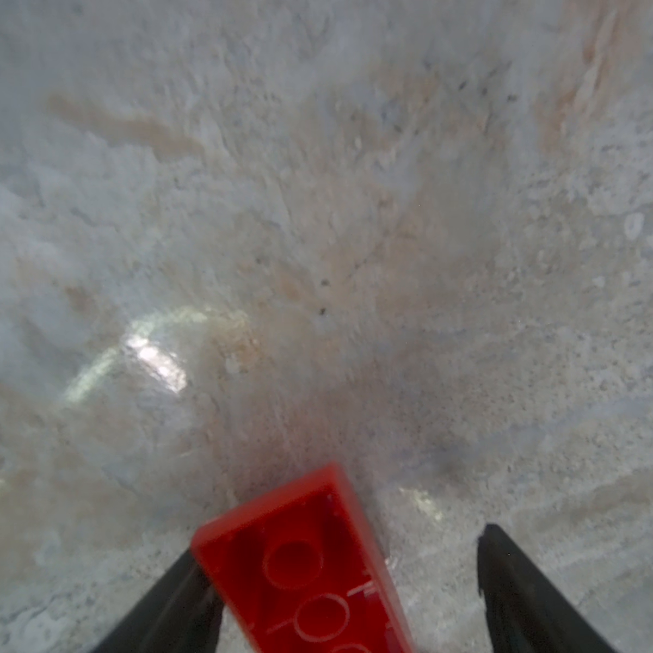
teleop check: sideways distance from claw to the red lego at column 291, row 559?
1.3 cm left

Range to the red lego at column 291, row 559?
8.1 cm

